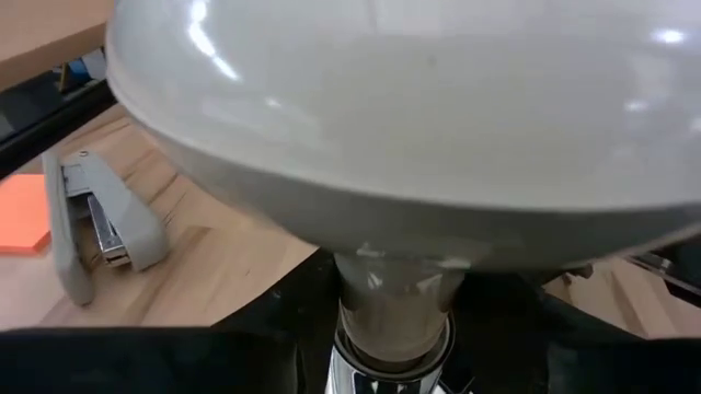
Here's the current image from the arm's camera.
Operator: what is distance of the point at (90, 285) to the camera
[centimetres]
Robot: Approximately 20.1 cm.
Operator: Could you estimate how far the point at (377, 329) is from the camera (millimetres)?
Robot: That's 90 mm.
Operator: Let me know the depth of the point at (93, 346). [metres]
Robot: Maybe 0.037 m.
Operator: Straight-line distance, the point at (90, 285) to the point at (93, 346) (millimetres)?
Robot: It comes to 209 mm.
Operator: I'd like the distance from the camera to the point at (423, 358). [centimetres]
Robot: Looks like 10.4 cm.
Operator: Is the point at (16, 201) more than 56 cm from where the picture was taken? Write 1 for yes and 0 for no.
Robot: 0
